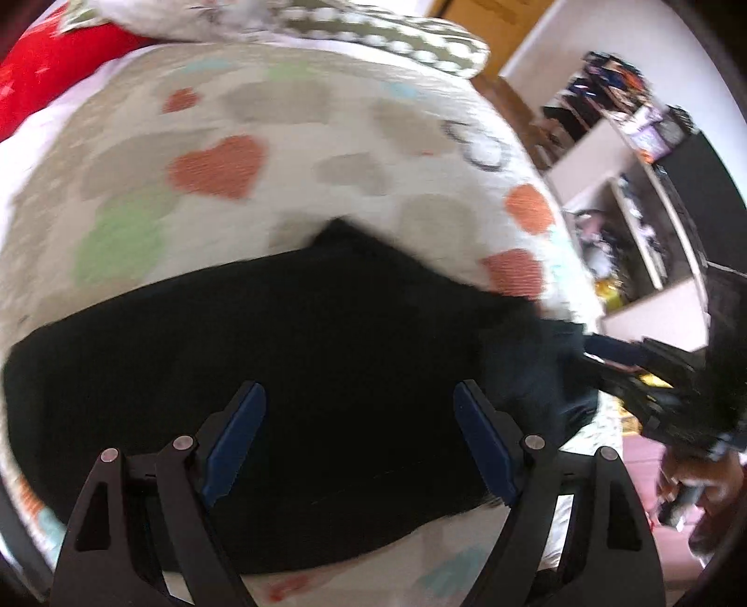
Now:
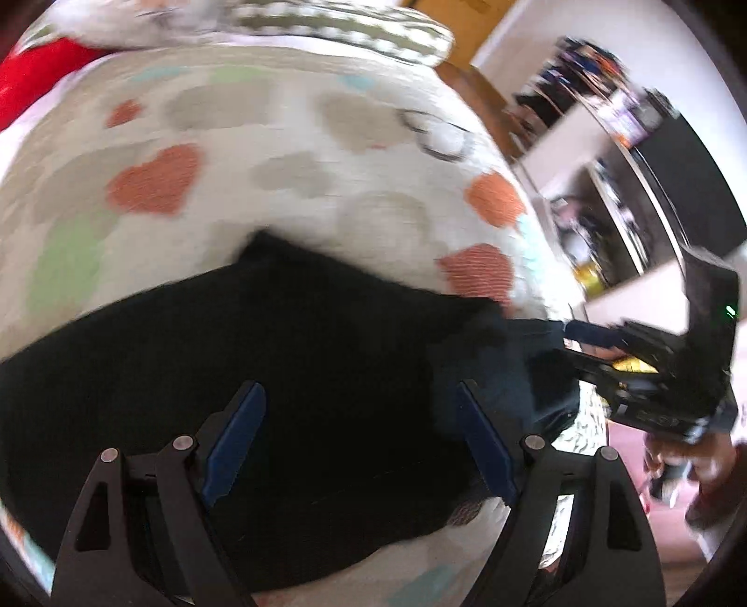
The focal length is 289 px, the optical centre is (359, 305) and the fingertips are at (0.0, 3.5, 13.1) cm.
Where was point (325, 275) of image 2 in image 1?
[391, 264]
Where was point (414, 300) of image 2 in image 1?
[462, 295]
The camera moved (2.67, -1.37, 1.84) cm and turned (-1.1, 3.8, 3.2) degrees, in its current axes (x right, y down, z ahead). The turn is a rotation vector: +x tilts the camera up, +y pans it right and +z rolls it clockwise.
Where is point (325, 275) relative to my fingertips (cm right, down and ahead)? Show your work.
In image 1: (391, 264)
Lens distortion: small
With the camera's turn undone = (391, 264) rotated by (1.1, -3.8, -3.2) degrees = (369, 257)
Parallax in x = 369 − 325 = 44 px
Pixels from centre = 369 − 359 = 10 px
Depth = (focal length × move right − pixels from centre × move ahead) ÷ parallax = (289 × 2.67 − 10 × 1.84) ÷ 44 = (771.63 − 18.4) ÷ 44 = 753.23 ÷ 44 = 17.1 cm
Right of the camera = (x − centre x) × depth ÷ focal length = (325 − 359) × 17.1 ÷ 289 = -2.0 cm
Down from the camera = (y − centre y) × depth ÷ focal length = (275 − 305) × 17.1 ÷ 289 = -1.8 cm
From the fingertips = (right, down, depth) − fingertips = (-2.0, -1.8, 17.1) − (0.0, 3.5, 13.1) = (-2.0, -5.3, 4.0) cm
If I closed now, would that point be between the fingertips? no
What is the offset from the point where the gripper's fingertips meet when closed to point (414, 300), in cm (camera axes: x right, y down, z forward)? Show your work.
In image 1: (462, 295)
Lens distortion: too large to triangulate
Depth ≈ 18.5 cm
Right of the camera = (x − centre x) × depth ÷ focal length = (414 − 359) × 18.5 ÷ 289 = 3.5 cm
Down from the camera = (y − centre y) × depth ÷ focal length = (300 − 305) × 18.5 ÷ 289 = -0.3 cm
From the fingertips = (right, down, depth) − fingertips = (3.5, -0.3, 18.5) − (0.0, 3.5, 13.1) = (3.5, -3.8, 5.4) cm
If I closed now, would that point be between the fingertips? no
